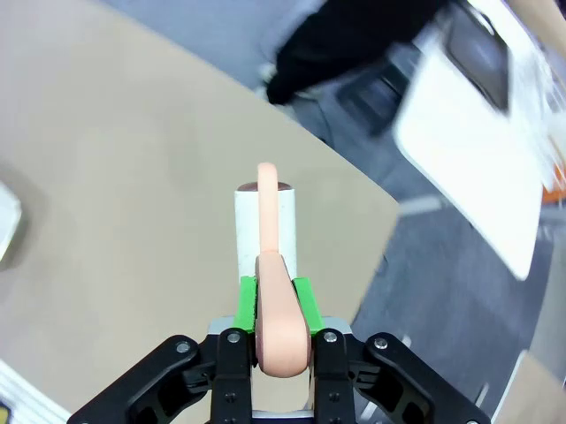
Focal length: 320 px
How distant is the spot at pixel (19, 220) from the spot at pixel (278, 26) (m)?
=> They're about 1.576 meters apart.
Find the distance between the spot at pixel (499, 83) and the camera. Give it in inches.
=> 31.5 inches, roughly.
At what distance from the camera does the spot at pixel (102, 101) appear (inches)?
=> It's about 16.7 inches away.
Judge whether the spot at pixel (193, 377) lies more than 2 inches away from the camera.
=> Yes
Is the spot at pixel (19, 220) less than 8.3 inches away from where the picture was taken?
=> No
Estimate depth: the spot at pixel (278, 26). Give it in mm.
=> Close to 1503 millimeters.
